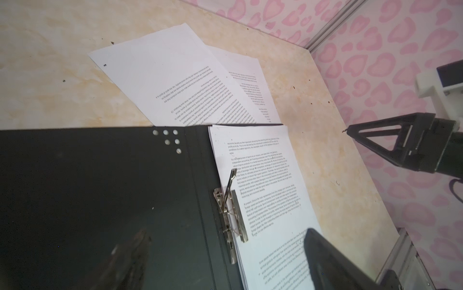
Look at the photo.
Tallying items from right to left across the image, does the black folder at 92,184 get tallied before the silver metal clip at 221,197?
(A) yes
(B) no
(B) no
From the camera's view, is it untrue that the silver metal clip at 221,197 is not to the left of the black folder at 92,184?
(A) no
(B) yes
(A) no
